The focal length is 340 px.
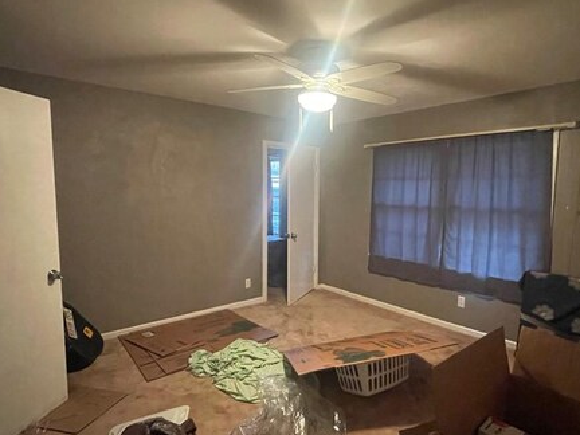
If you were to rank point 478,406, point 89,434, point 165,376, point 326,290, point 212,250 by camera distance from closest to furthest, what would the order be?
point 478,406 → point 89,434 → point 165,376 → point 212,250 → point 326,290

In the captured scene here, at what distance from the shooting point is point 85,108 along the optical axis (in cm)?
302

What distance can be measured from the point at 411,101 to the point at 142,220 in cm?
280

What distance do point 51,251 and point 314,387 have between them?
185 centimetres

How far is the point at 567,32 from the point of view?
1.76 meters

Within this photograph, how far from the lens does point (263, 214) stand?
4.11 meters

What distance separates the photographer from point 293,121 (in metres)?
4.23

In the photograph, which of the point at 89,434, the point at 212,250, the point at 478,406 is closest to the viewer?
the point at 478,406

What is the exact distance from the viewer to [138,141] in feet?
10.8

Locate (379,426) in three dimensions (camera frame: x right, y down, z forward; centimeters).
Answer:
(53, 122, 193)

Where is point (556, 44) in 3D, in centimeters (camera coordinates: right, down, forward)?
(159, -102, 190)

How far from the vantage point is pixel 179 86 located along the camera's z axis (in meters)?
3.04

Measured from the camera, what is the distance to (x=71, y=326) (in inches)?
106

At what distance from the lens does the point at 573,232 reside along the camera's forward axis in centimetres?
244

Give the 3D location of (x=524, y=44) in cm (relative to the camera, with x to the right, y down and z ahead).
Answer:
(140, -102, 192)

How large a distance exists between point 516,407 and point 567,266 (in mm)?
1415

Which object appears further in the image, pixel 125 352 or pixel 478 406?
pixel 125 352

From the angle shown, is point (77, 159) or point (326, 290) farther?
point (326, 290)

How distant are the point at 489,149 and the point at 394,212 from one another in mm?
1167

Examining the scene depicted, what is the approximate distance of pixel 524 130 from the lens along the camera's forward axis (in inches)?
104

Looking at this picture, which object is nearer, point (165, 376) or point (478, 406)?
point (478, 406)

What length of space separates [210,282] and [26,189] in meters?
2.05

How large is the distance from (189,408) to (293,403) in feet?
2.22
